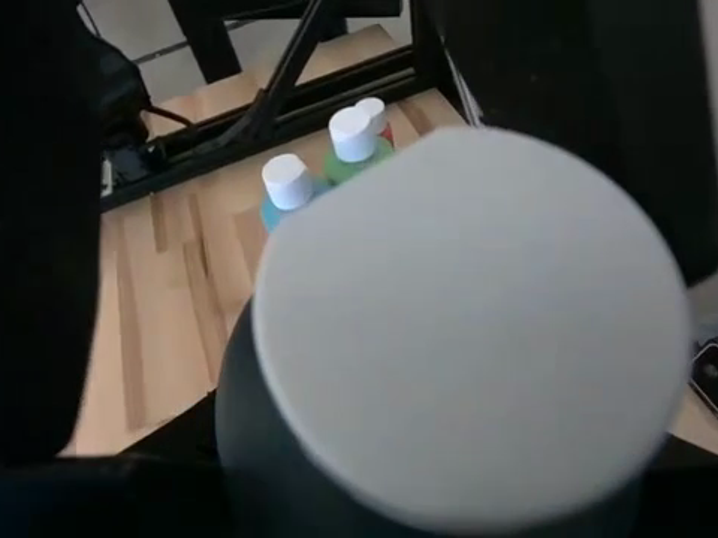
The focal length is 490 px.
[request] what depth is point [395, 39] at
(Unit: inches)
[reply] 26 inches
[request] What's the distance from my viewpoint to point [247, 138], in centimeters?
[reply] 55 centimeters
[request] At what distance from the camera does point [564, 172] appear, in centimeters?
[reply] 6 centimeters
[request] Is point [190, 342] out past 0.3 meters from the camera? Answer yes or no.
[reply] yes
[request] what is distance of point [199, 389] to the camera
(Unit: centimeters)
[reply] 40 centimeters
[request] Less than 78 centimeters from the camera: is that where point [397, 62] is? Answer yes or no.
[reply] yes
